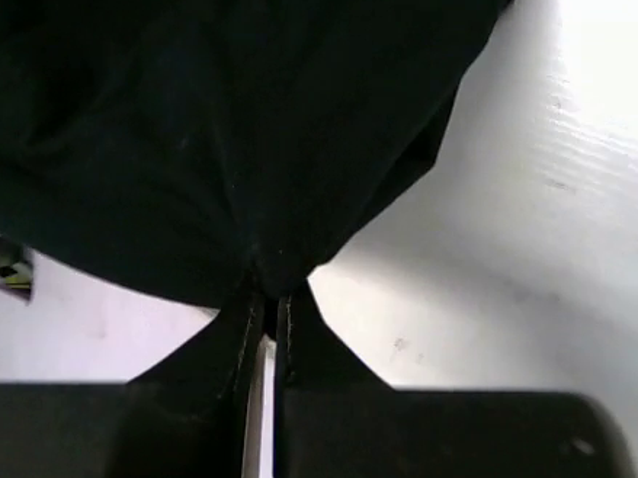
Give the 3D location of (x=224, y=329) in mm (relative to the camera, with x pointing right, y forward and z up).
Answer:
(-17, 101, -16)

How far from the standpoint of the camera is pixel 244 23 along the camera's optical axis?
0.912 ft

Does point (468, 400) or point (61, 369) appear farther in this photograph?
point (61, 369)

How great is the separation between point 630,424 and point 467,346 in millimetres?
78

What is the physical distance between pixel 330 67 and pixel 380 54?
23 mm

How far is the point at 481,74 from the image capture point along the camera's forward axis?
0.249 metres

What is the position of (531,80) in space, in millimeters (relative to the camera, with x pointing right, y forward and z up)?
(89, 238, 67)

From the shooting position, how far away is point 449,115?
26.1 cm

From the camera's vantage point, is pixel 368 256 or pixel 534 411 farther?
pixel 368 256

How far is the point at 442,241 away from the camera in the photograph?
0.929 ft

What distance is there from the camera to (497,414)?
3.3 cm

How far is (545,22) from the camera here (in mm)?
229

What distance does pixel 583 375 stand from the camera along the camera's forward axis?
0.264 metres

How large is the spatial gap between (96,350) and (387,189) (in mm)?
333

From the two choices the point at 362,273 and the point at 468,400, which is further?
the point at 362,273

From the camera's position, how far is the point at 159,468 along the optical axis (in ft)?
0.137

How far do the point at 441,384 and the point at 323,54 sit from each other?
181 millimetres
